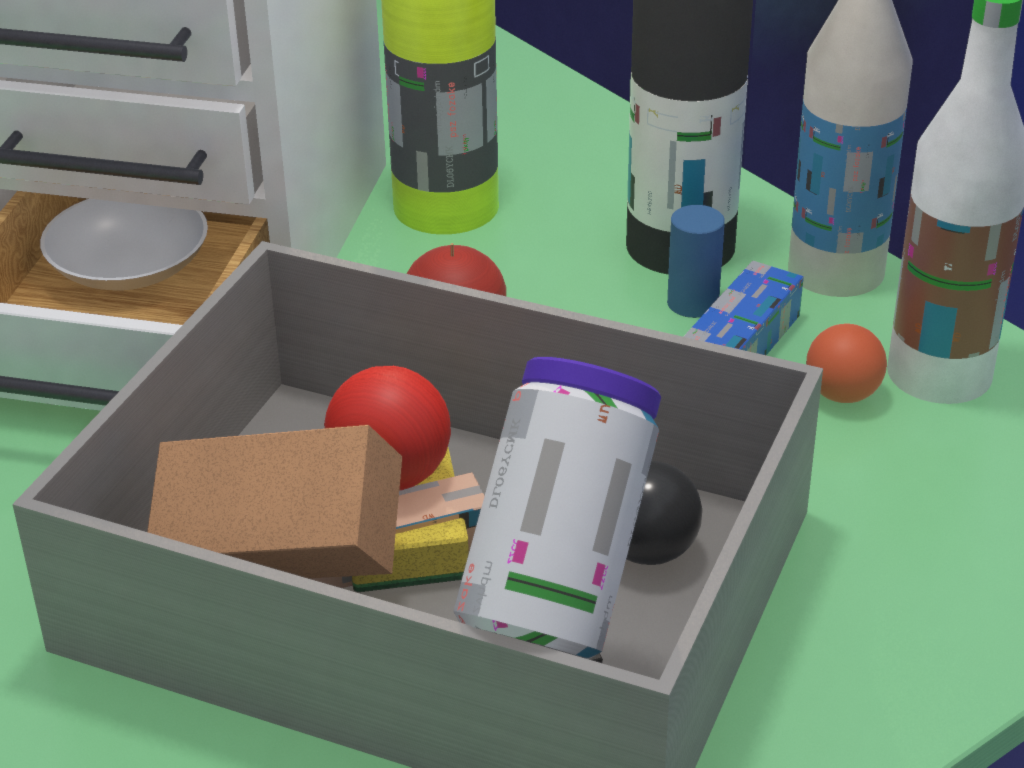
farther one between the jar at pixel (560, 506) and the spot at (691, 68)	spot at (691, 68)
camera depth of the ball at pixel (848, 362) (feet)	4
the bowl at pixel (122, 243) z-depth (feet)	5
closer to camera (the spot at (1023, 75) vs the bottle at pixel (962, 224))	bottle at pixel (962, 224)
depth reading for the spot at (222, 116) (feet)	4
estimated depth of the spot at (358, 2) (feet)	5
